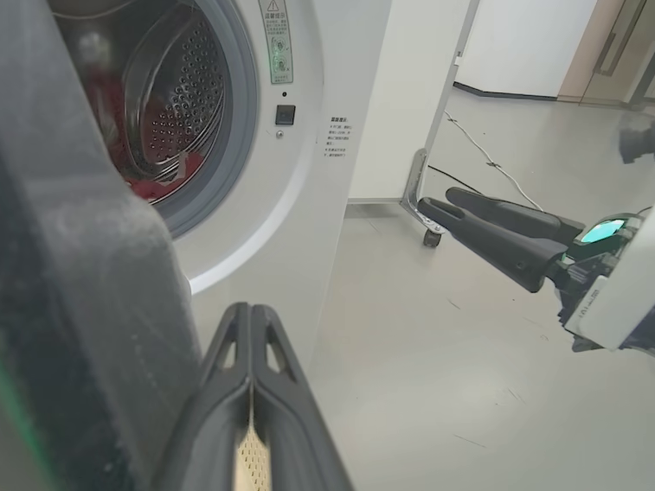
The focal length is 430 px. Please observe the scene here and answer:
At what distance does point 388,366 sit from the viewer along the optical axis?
2.600 ft

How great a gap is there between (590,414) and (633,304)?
0.753 metres

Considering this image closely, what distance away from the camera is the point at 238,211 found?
19.00 inches

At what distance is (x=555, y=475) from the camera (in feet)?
2.227

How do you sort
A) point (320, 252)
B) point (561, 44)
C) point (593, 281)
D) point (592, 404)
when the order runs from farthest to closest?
point (561, 44) → point (592, 404) → point (320, 252) → point (593, 281)

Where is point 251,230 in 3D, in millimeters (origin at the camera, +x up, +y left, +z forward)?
(17, 92, 502)

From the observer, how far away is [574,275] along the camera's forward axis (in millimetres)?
211

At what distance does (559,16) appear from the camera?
291.7 cm

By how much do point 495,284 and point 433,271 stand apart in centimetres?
14.9

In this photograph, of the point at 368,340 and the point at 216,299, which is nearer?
the point at 216,299

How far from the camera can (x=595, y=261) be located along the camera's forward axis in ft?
0.692

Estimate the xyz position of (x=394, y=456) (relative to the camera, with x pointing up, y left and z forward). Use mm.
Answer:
(-312, -96, 636)

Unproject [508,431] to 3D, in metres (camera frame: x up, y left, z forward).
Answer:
(-0.305, -0.291, 0.731)

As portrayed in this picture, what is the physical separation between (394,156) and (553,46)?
248.6 centimetres

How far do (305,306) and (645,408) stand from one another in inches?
26.97

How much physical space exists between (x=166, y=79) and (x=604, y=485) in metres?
0.924

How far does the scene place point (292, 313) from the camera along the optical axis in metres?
0.594

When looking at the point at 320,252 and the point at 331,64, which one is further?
the point at 320,252

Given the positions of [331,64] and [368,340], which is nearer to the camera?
[331,64]

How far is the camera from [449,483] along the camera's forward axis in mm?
622

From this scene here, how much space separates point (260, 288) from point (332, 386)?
27.5 cm

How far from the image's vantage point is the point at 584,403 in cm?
82.5

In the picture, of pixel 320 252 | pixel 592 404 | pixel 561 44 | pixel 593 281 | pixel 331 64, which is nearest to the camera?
pixel 593 281
